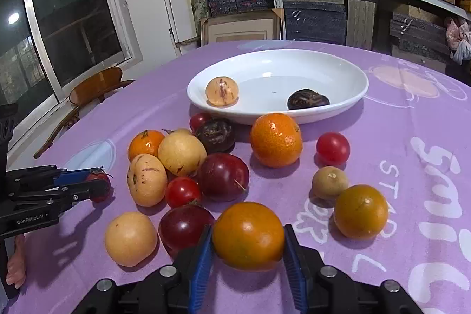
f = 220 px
> How wide is the orange tomato at (247,234) from the gripper's point of view, in centimetres? Just the number.
3.7
> For my depth test, please say which of the orange tomato at (247,234) and the white plate at (267,77) is the farther object.
white plate
